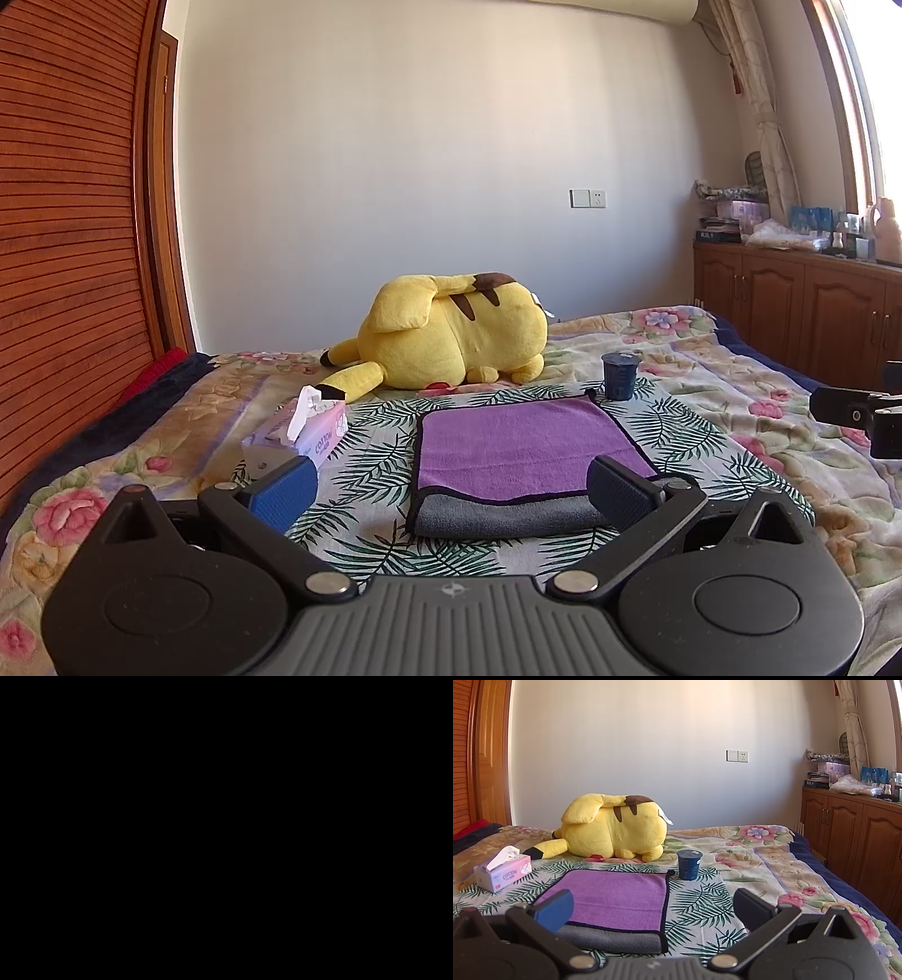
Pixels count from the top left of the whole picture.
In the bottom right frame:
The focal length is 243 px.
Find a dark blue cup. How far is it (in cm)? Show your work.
Position in the image: (688, 865)
Endpoints: (677, 865), (699, 865)
Span in the image = 699 - 677 = 22 px
Physical span ≈ 5.3 cm
Depth = focal length × physical span / span in the image = 243 × 5.3 / 22 = 58.5 cm
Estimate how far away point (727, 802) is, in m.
1.699
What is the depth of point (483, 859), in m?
0.657
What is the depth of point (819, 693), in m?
1.378
